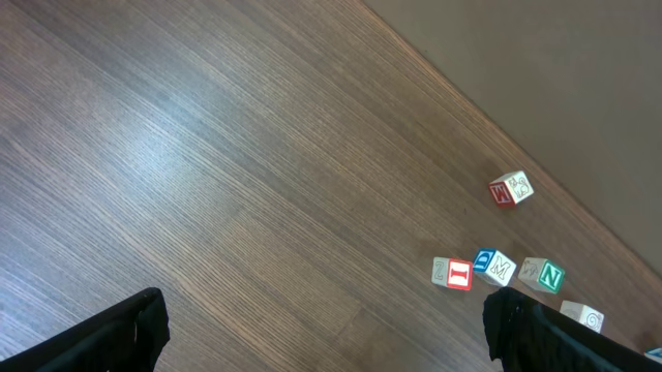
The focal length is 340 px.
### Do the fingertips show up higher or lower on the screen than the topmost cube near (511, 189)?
Lower

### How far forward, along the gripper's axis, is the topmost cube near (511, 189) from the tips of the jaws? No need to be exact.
11 in

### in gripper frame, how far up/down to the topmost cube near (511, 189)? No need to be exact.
Down 4 in

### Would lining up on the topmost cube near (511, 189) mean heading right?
Yes

